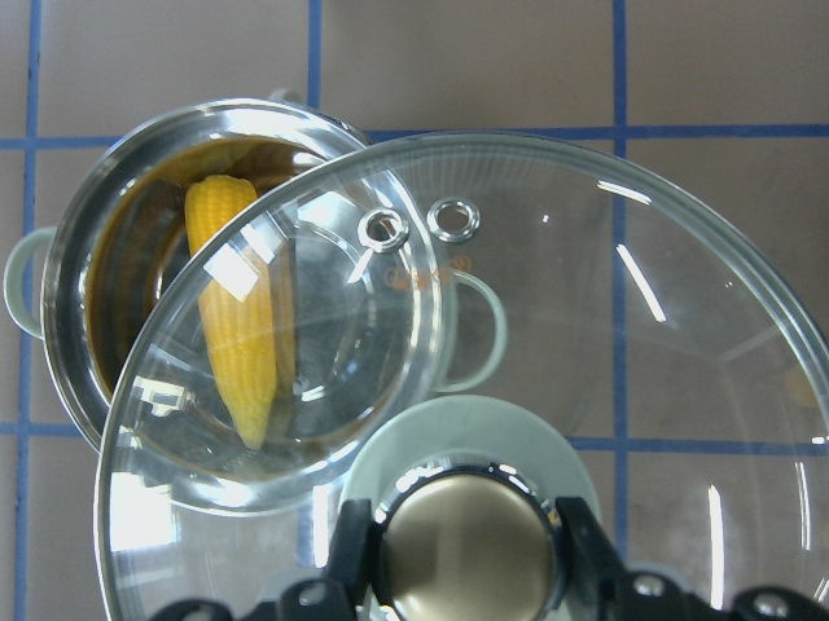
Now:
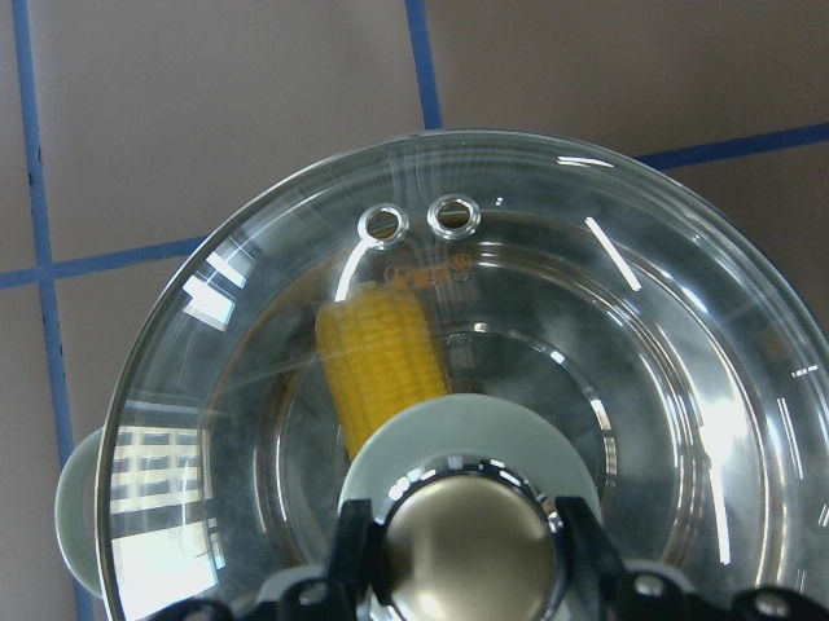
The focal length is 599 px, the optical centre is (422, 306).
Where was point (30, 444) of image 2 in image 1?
[4, 261]
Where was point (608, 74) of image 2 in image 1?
[439, 66]
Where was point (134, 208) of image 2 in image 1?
[98, 107]
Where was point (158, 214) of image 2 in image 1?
[114, 114]
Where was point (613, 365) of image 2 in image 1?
hidden
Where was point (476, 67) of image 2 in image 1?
[350, 46]
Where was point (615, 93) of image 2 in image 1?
[442, 81]
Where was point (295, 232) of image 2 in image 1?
[169, 131]
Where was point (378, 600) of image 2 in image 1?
moved
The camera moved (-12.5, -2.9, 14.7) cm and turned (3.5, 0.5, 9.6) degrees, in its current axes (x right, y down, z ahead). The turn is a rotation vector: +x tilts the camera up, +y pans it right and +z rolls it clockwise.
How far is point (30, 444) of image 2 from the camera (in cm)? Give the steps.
In image 1: (4, 261)
Lens distortion: small
Corrected for the turn = (4, 261) rotated by (-3.5, -0.5, -9.6) degrees = (-3, 369)
Parallax in y = 369 - 444 = -75 px
Pixels from centre = 369 - 306 = 63 px
Depth = (focal length × move down - pixels from centre × move ahead) / parallax = (599 × (-2.9) - 63 × 14.7) / (-75) = (-1737.1 - 926.1) / (-75) = -2663.2 / (-75) = 35.5 cm
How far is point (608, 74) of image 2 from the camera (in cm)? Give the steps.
In image 1: (439, 66)
Lens distortion: small
Corrected for the turn = (439, 66) rotated by (-3.5, -0.5, -9.6) degrees = (397, 108)
Parallax in x = 397 - 608 = -211 px
Pixels from centre = 397 - 422 = -25 px
Depth = (focal length × move right - pixels from centre × move ahead) / parallax = (599 × (-12.5) - (-25) × 14.7) / (-211) = (-7487.5 - (-367.5)) / (-211) = -7120 / (-211) = 33.7 cm
